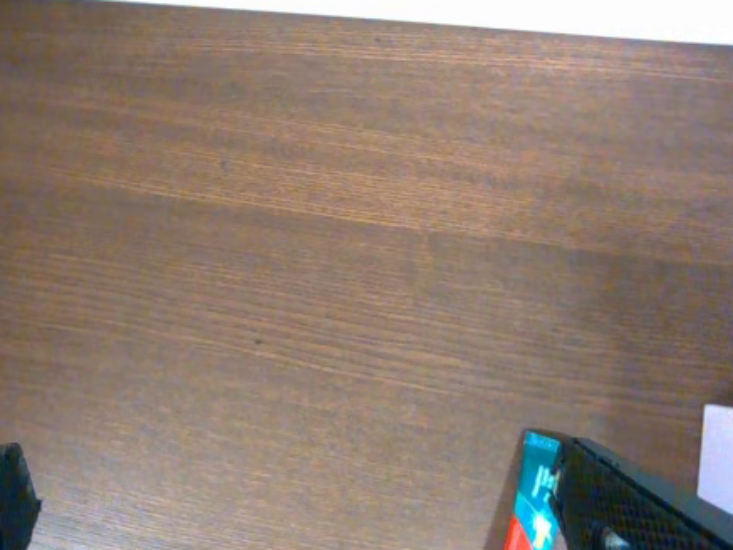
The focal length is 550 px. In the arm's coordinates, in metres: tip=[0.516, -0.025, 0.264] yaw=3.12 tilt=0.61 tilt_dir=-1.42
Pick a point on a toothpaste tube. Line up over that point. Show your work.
Toothpaste tube: pixel (530, 534)
Spot straight below the gripper: (346, 387)
Error right in the picture ≈ 0.110 m
Error up in the picture ≈ -0.084 m
Picture right, in the arm's axes = (cos(yaw), sin(yaw)) = (cos(3.12), sin(3.12)) = (-1.000, 0.022)
Picture up, in the arm's axes = (-sin(yaw), cos(yaw)) = (-0.022, -1.000)
Move = error right × picture right + error up × picture up = 0.110 × (-1.000, 0.022) + (-0.084) × (-0.022, -1.000) = (-0.108, 0.086) m
Target = tip + move = (0.516, -0.025) + (-0.108, 0.086) = (0.408, 0.061) m
Length of the move = √((-0.108)² + 0.086²) = 0.138 m
Lined up before moving (within 0.02 m)? 0.138 ≥ 0.02, so no
